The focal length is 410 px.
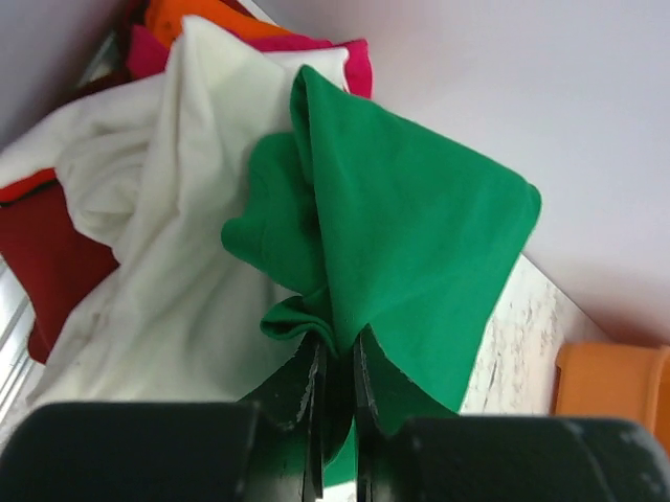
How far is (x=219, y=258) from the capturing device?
0.158 meters

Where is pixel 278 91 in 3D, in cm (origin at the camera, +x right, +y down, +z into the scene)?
(-2.5, -6.4, 16.2)

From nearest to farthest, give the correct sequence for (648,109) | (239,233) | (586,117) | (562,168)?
(239,233) → (648,109) → (586,117) → (562,168)

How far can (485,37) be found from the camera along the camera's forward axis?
30.8 centimetres

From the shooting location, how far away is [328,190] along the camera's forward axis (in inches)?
5.33

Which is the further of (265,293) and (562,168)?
(562,168)

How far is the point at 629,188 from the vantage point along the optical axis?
37.4cm

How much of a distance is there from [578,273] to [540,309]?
2.62 inches

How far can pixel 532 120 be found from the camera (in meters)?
0.353

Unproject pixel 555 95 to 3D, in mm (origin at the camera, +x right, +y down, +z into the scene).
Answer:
(172, -126, 327)

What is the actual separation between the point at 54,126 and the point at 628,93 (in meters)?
0.366

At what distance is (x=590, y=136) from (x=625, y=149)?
0.098 ft

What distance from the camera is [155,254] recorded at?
0.149m

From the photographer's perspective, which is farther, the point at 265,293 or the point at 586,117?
the point at 586,117

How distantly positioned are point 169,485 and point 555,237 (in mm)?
511

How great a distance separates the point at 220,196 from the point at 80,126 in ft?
0.233

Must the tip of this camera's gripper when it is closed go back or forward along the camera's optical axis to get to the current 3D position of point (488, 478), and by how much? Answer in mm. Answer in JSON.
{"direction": "back", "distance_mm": 120}

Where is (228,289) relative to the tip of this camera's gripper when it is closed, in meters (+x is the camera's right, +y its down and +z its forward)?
(-0.041, -0.005, 0.006)

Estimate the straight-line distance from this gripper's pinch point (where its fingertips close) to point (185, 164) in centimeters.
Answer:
7.6

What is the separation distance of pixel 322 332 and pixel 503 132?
332mm

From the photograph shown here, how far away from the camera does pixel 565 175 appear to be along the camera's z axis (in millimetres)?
388

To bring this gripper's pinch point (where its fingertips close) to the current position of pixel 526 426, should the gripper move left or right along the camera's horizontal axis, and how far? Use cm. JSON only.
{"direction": "right", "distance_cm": 1.6}

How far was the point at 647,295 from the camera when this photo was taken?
50.5cm

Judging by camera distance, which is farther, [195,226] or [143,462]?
[195,226]

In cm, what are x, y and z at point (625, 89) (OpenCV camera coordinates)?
(21.1, -12.2, 30.1)

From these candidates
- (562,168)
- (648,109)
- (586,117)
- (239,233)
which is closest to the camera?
(239,233)

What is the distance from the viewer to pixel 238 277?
0.512 ft
